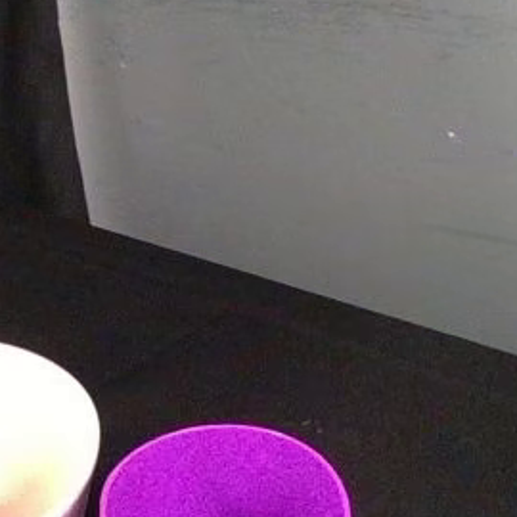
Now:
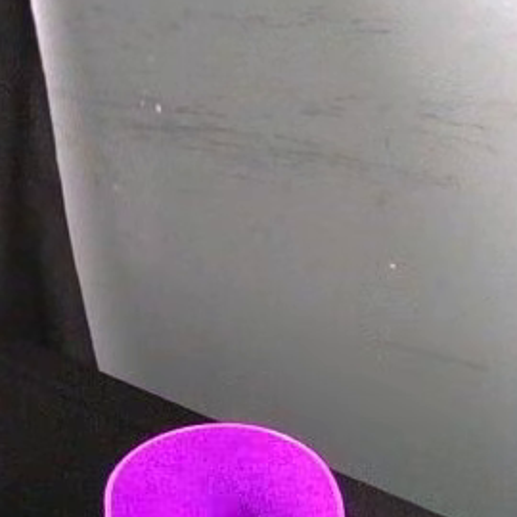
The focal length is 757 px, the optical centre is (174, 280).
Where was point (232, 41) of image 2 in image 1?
out of view
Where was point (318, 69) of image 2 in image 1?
out of view
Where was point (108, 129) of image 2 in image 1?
out of view
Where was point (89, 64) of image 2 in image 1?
out of view
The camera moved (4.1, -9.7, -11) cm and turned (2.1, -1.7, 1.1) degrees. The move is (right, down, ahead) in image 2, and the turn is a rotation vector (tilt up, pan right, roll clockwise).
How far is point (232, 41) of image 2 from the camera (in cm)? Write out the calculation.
Same point in image 1: out of view, so can't triangulate
Depth by eye ≈ 82.8 cm
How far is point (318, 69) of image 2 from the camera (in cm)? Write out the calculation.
Same point in image 1: out of view, so can't triangulate
Depth by eye ≈ 77.3 cm
